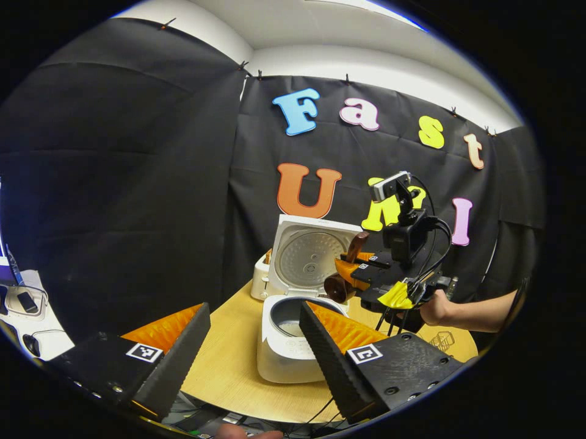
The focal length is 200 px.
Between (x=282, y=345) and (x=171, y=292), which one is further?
(x=171, y=292)

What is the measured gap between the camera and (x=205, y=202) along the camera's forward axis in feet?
2.685

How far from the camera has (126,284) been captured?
500 millimetres

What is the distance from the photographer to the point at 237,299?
62.2 cm

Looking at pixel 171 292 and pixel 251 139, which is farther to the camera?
pixel 251 139

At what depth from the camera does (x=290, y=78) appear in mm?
887

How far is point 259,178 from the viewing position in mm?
945

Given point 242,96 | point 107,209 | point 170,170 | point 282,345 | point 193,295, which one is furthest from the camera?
point 242,96

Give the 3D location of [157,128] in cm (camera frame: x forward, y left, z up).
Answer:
(52.7, 49.1, 39.9)

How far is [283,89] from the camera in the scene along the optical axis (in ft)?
2.959

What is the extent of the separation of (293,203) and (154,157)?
66.8cm

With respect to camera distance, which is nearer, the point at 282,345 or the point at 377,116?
the point at 282,345

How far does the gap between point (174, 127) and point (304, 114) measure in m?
0.665

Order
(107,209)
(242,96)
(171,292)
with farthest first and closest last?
(242,96), (171,292), (107,209)

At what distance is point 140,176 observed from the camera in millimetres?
523

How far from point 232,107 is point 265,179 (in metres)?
0.493

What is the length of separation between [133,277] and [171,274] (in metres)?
0.186

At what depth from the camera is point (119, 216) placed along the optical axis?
0.475m

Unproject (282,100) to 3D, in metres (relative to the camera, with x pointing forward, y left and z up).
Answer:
(0.911, 0.030, 0.765)

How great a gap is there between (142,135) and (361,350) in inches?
31.94

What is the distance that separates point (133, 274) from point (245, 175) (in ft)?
2.423

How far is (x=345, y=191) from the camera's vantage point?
92.5 centimetres

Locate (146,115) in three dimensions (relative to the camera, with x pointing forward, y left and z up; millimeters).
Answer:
(459, 512, 445)
